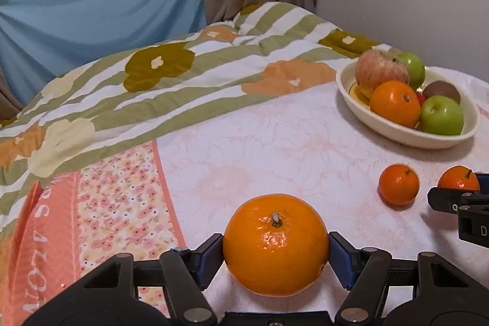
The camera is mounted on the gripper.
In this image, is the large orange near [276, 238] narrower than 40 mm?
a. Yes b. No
b

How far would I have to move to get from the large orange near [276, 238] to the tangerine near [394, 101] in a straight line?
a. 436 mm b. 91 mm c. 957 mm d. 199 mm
d

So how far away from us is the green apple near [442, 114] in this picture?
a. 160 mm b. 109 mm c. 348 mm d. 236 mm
d

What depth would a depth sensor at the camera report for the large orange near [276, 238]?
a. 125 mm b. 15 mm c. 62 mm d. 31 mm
a

